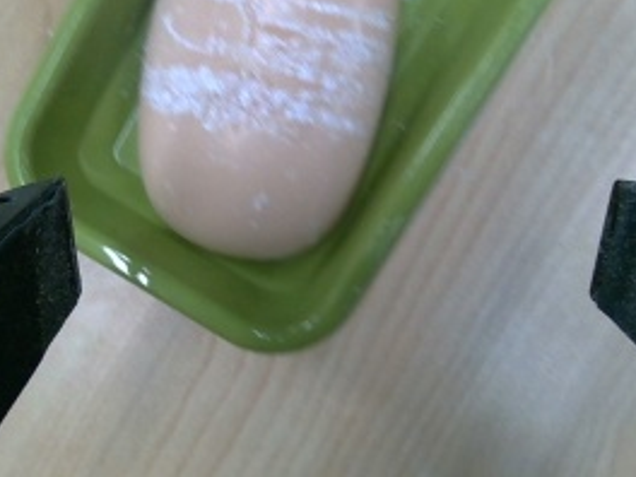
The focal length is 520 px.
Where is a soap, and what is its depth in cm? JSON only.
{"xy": [271, 68], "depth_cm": 11.0}
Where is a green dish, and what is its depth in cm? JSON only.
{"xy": [478, 80], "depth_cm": 11.4}
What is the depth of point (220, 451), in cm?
15.8
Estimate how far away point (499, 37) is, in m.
0.114
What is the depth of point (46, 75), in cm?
11.6
